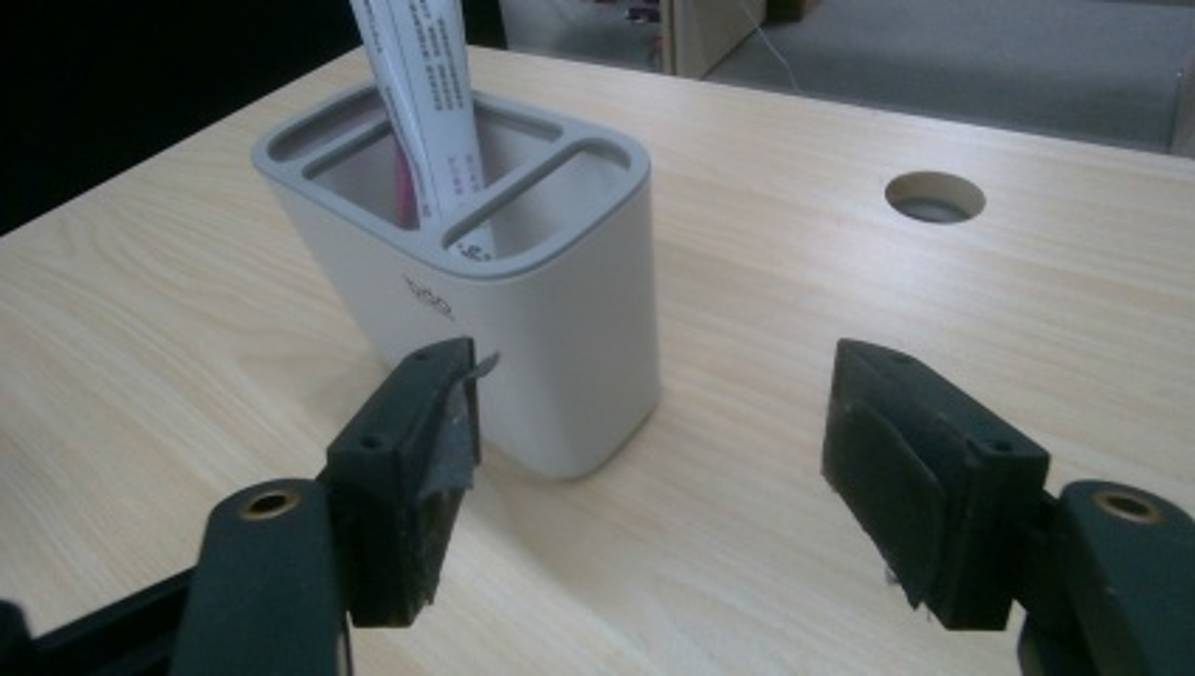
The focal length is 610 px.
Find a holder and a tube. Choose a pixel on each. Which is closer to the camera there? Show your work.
Holder: pixel (536, 339), depth ≈ 17.8 cm
Tube: pixel (424, 85), depth ≈ 21.1 cm
Comparison: 17.8 < 21.1
Answer: holder
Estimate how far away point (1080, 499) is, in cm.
6.3
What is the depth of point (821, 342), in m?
0.276
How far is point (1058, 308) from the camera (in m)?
0.273
